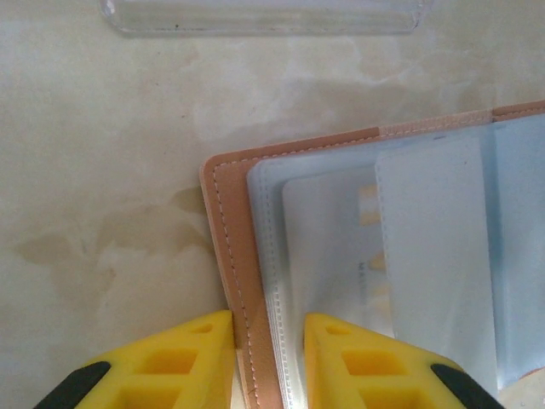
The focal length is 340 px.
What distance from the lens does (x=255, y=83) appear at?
97 mm

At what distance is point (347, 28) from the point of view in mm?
110

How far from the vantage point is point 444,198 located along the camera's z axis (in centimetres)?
11.4

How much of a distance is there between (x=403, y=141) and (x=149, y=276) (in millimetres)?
86

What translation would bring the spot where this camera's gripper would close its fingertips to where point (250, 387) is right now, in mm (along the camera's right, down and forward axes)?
(-6, 18, 4)

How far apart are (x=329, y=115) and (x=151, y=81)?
0.055 meters

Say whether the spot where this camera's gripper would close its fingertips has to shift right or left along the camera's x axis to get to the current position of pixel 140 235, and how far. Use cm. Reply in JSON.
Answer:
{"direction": "left", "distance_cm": 3.3}

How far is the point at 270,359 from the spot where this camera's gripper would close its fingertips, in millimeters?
11

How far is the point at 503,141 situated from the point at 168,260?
12.7 centimetres

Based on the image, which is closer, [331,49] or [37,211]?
[37,211]

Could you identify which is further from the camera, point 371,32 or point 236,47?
point 371,32

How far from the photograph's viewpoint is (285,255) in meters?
0.091

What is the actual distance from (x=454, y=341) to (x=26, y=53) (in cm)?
15.5

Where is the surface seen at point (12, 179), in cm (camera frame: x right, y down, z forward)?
(-5.6, -0.6, 7.3)

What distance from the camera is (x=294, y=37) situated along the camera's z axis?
0.101m

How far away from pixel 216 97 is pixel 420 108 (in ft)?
0.264

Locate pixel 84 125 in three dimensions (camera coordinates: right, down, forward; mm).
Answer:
(-43, -19, 78)

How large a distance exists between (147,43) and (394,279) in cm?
9.8

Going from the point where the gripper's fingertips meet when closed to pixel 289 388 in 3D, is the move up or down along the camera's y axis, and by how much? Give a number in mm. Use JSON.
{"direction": "down", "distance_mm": 20}

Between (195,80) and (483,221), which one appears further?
(483,221)

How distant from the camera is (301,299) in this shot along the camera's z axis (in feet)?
0.306

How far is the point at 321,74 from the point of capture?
106mm

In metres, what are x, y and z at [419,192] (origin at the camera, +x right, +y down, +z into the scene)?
(0.050, -0.005, 0.109)

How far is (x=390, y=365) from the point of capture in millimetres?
69

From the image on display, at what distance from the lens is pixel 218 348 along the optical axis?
7.0 centimetres
